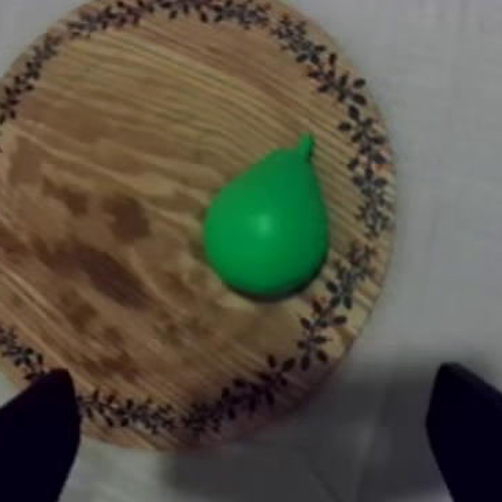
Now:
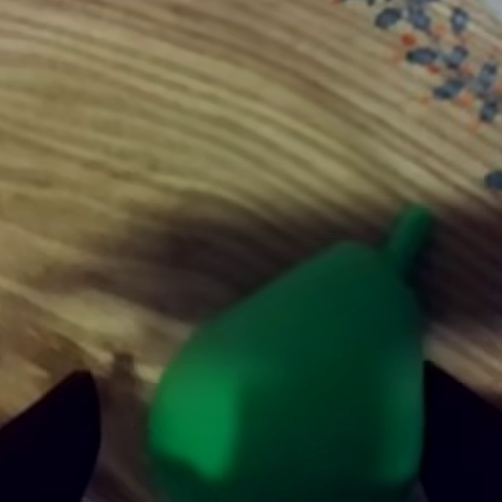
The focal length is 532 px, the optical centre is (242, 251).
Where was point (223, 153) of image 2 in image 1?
[224, 113]
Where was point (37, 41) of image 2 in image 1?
[142, 56]
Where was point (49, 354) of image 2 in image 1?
[120, 208]
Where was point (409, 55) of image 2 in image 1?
[309, 74]
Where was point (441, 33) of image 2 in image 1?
[323, 65]
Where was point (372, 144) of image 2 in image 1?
[289, 111]
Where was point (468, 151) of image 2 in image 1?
[331, 114]
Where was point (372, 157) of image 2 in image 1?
[288, 117]
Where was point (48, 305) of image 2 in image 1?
[125, 182]
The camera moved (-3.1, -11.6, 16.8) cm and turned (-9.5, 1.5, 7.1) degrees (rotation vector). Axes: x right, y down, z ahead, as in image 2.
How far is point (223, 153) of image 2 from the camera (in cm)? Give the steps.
Match in image 1: (224, 113)
Lens distortion: small
Corrected for the turn = (224, 113) rotated by (9.5, -1.5, -7.1) degrees = (185, 18)
Parallax in y = 18 - 153 = -135 px
Pixels from centre = 18 - 251 = -233 px
Depth = (focal length · move down - pixels from centre · move ahead) / parallax = (532 · (-11.6) - (-233) · 16.8) / (-135) = (-6171.2 - (-3914.4)) / (-135) = -2256.8 / (-135) = 16.7 cm
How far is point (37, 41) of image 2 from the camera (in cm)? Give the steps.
Match in image 1: (142, 56)
Lens distortion: too large to triangulate
Depth by eye ≈ 16.8 cm
